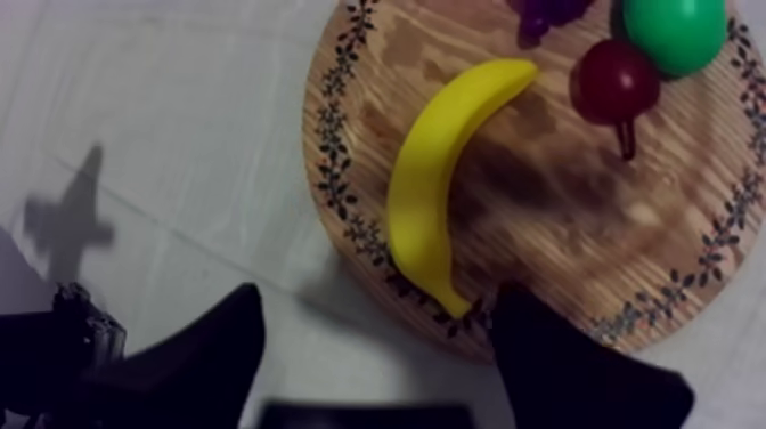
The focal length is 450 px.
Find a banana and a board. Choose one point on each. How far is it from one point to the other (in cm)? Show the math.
Banana: at (439, 171), depth ~ 22.6 cm
Board: at (684, 262), depth ~ 21.2 cm
Offset across the image ~ 14.9 cm
Depth offset = 22.6 - 21.2 = 1.4 cm
Straight-line distance = sqrt(offset across the image**2 + depth offset**2) = sqrt(14.9**2 + 1.4**2) = 15.0 cm
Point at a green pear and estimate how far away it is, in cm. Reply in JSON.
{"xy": [675, 30], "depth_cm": 18.2}
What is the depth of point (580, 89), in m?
0.22
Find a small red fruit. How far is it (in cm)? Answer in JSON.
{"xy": [616, 81], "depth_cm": 19.8}
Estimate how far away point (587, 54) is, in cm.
20.9
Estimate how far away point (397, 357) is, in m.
0.26
